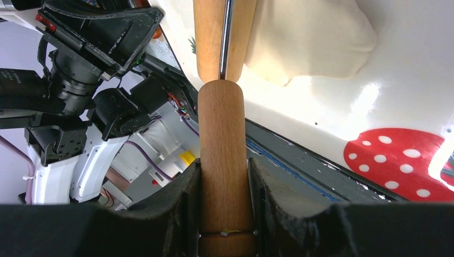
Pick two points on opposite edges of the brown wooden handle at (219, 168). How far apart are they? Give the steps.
Actual size ≈ 2.4 cm
Endpoints: (201, 168), (246, 168)
Size in pixels = 246 - 201 = 45 px
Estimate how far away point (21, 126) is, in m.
0.292
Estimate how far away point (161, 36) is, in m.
0.319
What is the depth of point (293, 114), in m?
0.213
